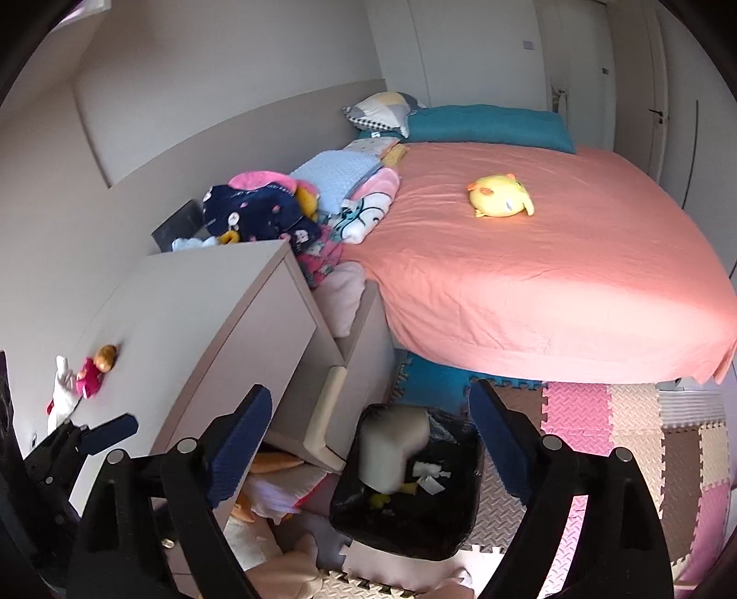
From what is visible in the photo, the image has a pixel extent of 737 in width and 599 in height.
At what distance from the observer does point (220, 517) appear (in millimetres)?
265

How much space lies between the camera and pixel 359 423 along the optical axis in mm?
706

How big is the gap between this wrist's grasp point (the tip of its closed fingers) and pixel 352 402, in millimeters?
553

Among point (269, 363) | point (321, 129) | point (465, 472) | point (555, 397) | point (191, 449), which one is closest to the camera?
point (191, 449)

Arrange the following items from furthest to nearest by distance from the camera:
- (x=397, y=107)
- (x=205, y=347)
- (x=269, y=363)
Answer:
(x=397, y=107) > (x=269, y=363) > (x=205, y=347)

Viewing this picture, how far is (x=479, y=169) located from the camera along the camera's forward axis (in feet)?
3.561

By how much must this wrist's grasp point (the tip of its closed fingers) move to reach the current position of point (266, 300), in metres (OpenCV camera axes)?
(-0.137, -0.052, 0.230)

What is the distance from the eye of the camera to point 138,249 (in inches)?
20.74

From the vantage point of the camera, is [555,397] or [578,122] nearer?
[555,397]

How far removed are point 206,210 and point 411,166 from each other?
3.157 feet

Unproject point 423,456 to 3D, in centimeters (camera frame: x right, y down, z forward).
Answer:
(15.8, 42.5, 74.8)

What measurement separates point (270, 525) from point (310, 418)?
56.4 centimetres

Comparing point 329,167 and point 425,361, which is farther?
point 425,361

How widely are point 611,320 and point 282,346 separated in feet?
2.661

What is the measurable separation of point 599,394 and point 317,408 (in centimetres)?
97.2

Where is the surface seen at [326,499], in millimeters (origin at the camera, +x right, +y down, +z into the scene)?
(-136, 600, 762)

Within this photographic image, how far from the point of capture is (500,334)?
2.439 ft

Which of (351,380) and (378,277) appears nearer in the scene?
(351,380)

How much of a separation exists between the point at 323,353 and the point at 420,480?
1.625 feet

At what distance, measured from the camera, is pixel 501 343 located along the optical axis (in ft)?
2.497

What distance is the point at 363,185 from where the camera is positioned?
924 millimetres

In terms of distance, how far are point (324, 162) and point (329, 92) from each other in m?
0.760

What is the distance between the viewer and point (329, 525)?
700 mm

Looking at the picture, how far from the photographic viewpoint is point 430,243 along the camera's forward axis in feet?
2.513

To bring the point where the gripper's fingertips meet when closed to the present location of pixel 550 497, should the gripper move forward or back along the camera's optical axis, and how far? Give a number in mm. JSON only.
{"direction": "back", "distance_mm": 79}

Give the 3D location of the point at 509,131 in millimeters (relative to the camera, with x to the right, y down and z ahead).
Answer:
(826, -1065, 1276)

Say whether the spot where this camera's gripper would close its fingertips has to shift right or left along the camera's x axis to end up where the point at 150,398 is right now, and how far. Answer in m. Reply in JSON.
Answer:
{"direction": "left", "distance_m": 0.242}
